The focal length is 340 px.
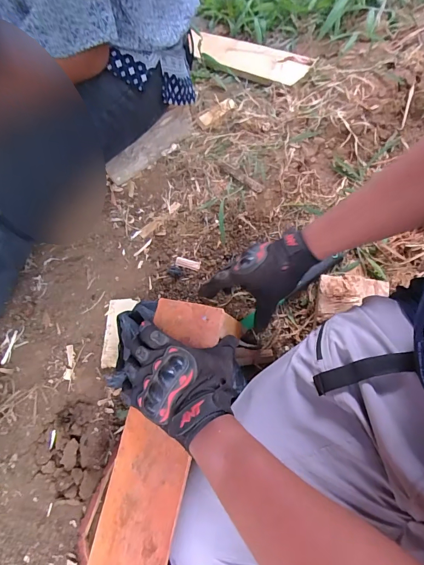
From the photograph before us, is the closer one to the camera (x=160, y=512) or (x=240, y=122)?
(x=160, y=512)

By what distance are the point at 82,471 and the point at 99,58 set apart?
69.6 cm

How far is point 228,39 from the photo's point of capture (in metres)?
0.941

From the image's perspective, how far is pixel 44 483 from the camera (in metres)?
0.573

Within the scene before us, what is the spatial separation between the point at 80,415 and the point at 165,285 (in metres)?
0.279

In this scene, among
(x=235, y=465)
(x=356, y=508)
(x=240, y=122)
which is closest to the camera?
(x=235, y=465)

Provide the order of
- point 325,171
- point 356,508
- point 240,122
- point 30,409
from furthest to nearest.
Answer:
point 240,122 → point 325,171 → point 30,409 → point 356,508

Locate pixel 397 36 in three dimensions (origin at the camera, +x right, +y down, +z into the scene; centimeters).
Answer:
(39.9, -52.7, 73.8)

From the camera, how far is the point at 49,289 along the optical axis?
696 millimetres

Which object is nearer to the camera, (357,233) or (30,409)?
(357,233)

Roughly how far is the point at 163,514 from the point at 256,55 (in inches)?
39.00

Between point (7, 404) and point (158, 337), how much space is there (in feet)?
1.192

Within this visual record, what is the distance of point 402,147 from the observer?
0.698 meters

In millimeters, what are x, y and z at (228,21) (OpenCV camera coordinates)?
(47, -752, 991)

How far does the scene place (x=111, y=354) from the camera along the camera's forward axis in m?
0.636

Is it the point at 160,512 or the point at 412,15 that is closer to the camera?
the point at 160,512

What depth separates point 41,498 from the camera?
56.7cm

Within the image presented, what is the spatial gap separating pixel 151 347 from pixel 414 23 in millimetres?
866

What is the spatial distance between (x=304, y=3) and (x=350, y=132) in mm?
441

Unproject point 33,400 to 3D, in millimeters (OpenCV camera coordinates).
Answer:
(-318, 210, 612)

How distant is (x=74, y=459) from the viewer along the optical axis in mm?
583

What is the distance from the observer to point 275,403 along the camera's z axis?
17.00 inches

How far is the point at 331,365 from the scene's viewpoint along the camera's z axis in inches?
15.78
